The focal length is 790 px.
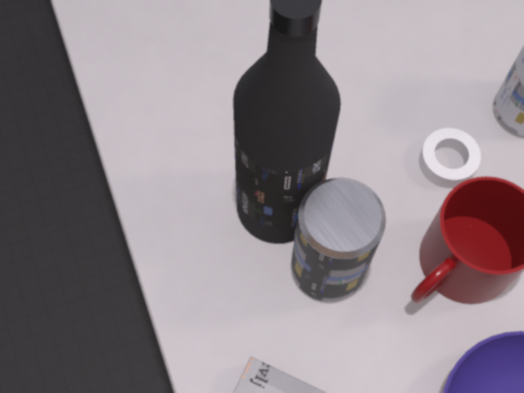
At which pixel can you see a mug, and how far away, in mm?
(478,238), 707 mm

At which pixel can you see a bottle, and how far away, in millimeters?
(283, 124), 522 millimeters

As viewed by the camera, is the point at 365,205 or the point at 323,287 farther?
the point at 323,287

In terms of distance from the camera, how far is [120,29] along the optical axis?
797mm

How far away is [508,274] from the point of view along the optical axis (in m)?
0.613

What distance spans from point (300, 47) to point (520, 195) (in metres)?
0.273

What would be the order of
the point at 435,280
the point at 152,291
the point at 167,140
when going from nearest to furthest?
the point at 435,280 → the point at 152,291 → the point at 167,140

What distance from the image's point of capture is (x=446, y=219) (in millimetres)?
714

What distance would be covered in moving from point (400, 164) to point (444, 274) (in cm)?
15.1

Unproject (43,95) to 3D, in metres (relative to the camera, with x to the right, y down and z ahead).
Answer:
(-0.457, -0.212, 1.647)

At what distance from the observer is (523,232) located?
0.666 metres

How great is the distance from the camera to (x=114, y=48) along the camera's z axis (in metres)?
0.788

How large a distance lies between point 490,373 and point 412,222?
0.149 meters

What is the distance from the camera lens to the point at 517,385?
2.149 feet

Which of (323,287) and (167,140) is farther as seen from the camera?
(167,140)

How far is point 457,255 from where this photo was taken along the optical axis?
2.021 feet

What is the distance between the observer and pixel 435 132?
73.4 centimetres

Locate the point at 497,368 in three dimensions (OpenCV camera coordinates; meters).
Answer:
(0.196, 0.143, 0.655)

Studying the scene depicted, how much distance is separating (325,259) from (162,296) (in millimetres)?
172
